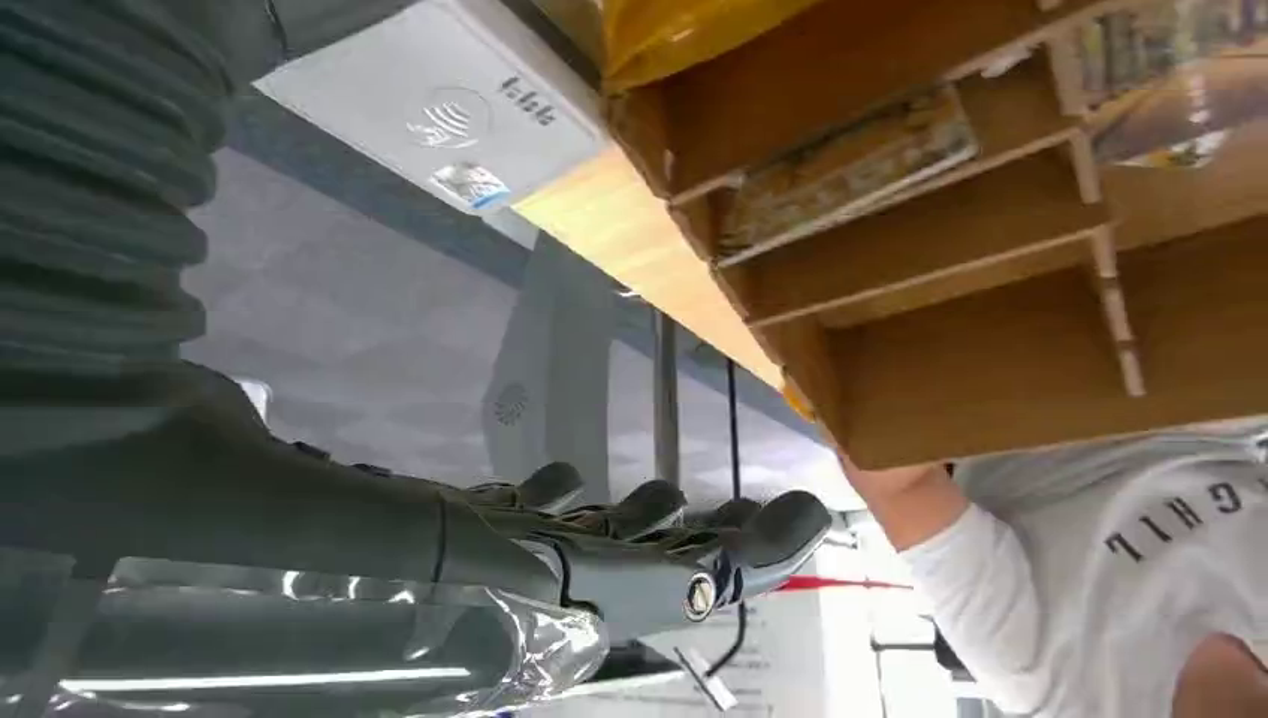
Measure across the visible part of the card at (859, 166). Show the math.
Real span: about 6.9 cm
Opposite edges: (721, 229), (968, 118)
Span in the image = sqrt((968 - 721)^2 + (229 - 118)^2) = 271 px
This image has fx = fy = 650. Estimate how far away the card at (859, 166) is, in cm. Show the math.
Depth = focal length * real span / span in the image = 650 * 6.9 / 271 = 16.5 cm
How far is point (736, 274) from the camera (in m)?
0.201
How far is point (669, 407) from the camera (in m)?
1.670
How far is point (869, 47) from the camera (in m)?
0.152
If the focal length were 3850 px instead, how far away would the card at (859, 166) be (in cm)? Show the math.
Depth = focal length * real span / span in the image = 3850 * 6.9 / 271 = 98.0 cm
